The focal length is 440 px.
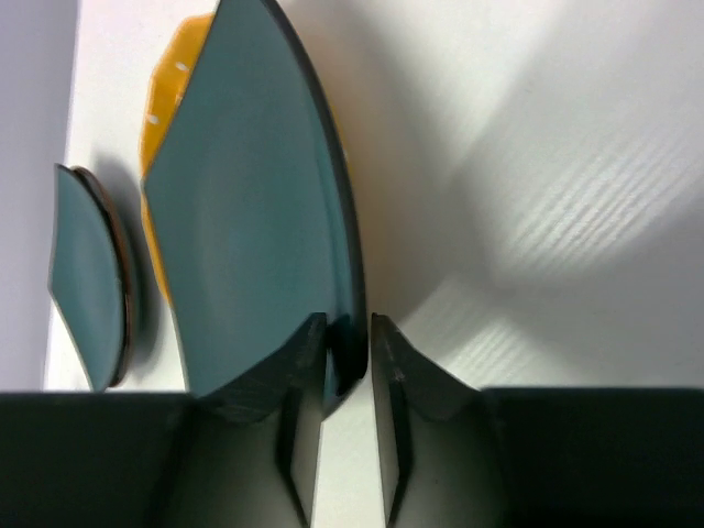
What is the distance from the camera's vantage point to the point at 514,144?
0.140 metres

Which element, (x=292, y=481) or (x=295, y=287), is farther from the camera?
(x=295, y=287)

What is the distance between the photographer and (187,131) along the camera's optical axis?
23.2 centimetres

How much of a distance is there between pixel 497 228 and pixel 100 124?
0.404 metres

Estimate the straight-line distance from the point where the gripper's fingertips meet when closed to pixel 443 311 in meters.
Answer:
0.041

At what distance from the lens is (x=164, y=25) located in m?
0.295

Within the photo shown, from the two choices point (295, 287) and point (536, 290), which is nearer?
point (536, 290)

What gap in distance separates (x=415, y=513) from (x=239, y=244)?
6.55 inches

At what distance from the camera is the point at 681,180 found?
111 millimetres

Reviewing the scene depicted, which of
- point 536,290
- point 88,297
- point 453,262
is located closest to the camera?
point 536,290

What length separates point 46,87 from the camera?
472mm

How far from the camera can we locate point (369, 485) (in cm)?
21.0

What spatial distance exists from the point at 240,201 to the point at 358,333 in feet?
0.323

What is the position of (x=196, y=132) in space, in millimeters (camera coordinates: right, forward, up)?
(-79, 225, 68)

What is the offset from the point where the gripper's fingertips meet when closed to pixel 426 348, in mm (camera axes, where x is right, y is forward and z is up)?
(32, 27, -14)

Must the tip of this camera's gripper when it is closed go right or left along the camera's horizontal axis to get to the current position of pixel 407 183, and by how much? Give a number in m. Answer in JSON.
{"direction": "right", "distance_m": 0.023}

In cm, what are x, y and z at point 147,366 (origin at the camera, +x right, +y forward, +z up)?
(-18.7, 40.2, -9.7)

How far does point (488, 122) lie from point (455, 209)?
32 mm

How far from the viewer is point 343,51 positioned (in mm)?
186

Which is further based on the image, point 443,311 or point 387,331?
point 443,311

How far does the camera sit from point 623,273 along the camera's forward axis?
12.3cm

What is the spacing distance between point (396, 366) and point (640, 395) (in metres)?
0.062

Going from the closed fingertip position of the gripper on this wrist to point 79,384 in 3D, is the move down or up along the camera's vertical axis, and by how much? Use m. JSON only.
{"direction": "down", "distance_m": 0.151}

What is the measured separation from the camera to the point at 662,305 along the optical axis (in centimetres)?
11.8

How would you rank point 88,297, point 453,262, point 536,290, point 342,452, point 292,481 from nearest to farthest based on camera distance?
1. point 292,481
2. point 536,290
3. point 453,262
4. point 342,452
5. point 88,297

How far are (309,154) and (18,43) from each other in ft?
1.486

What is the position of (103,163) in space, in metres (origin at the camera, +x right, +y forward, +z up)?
(-0.235, 0.414, 0.095)
